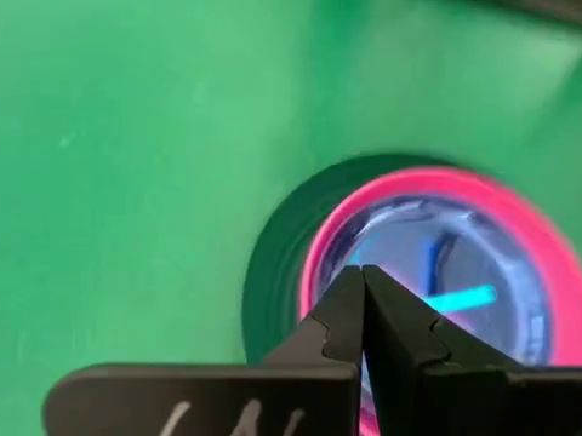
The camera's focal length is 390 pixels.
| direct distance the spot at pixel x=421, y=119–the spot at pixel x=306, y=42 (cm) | 14.6 |
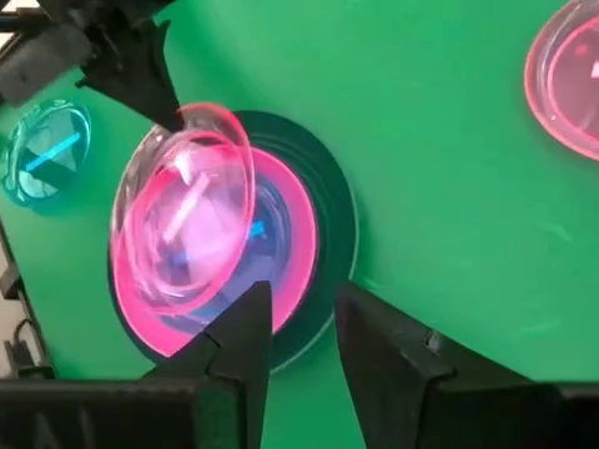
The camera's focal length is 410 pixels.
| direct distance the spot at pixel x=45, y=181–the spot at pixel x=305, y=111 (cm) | 33.7 |
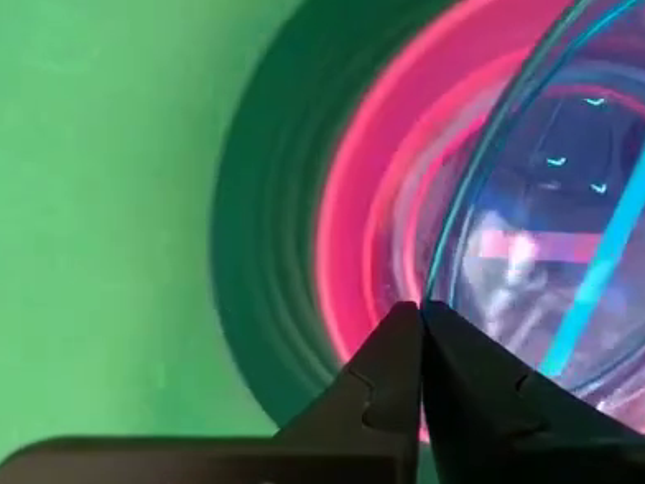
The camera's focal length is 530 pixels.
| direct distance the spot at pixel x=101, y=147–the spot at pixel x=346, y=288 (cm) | 10.7 |
